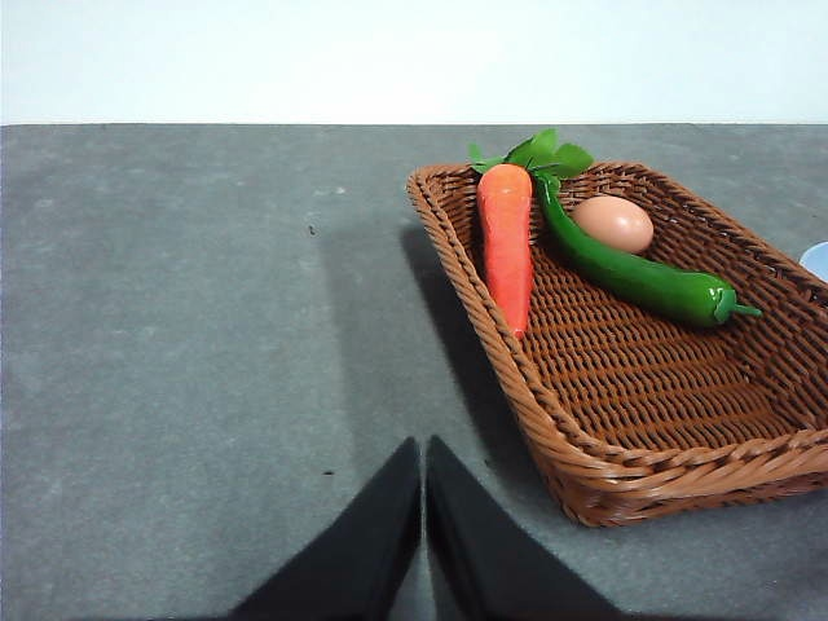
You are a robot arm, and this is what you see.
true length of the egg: 57 millimeters
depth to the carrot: 385 millimeters
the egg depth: 411 millimeters
